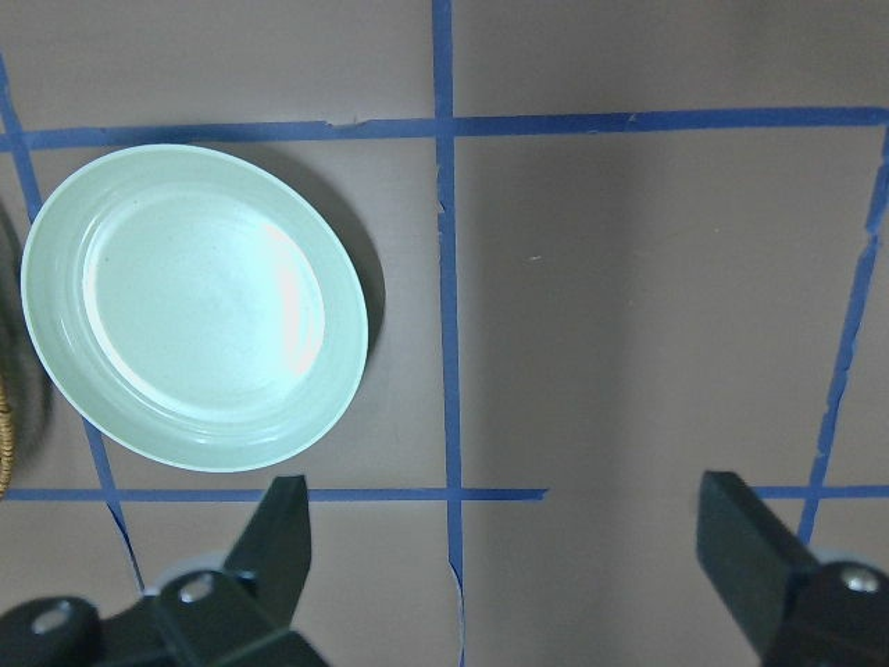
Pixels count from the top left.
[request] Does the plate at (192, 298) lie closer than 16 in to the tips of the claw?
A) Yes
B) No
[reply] A)
